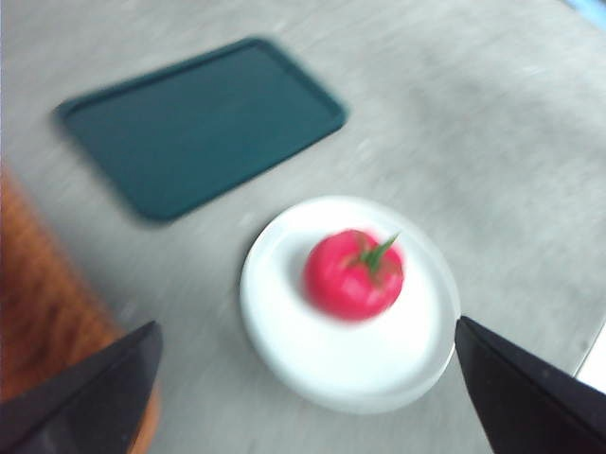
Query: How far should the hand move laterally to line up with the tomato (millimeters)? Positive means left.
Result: -31
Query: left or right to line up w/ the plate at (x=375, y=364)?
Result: right
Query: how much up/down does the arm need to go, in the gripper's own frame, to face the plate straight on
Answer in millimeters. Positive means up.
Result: -155
